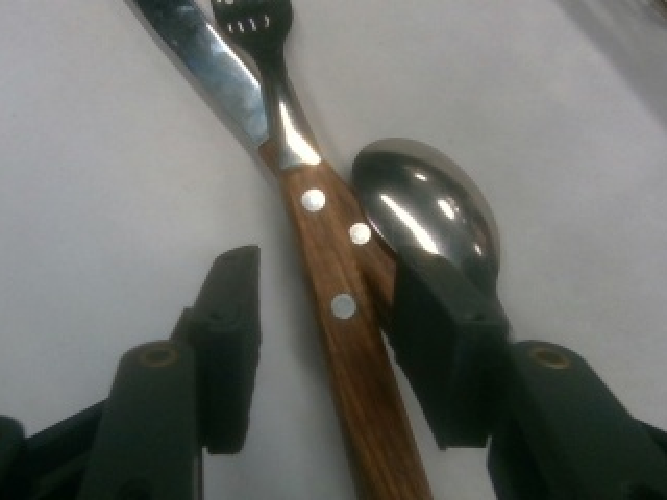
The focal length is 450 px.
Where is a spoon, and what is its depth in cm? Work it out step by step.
Position in the image: (424, 203)
Edges: (353, 168), (499, 242)
Size in the image = √((499 − 353)² + (242 − 168)²) = 164 px
True size ≈ 4.7 cm
Depth = focal length × true size ÷ size in the image = 450 × 4.7 ÷ 164 = 12.9 cm
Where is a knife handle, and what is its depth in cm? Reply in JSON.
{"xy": [338, 261], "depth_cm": 11.0}
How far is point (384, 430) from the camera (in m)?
0.090
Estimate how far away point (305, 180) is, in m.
0.116
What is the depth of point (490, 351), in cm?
6.9
